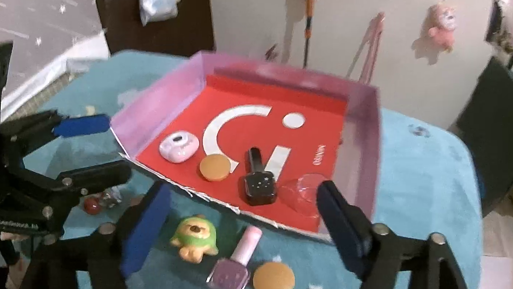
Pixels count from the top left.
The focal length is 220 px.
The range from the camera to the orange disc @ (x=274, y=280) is 16.5 cm.
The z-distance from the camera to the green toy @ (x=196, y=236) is 18.6 cm.
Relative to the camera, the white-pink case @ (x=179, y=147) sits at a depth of 27.7 cm.
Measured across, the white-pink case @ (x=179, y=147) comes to 4.9 cm.
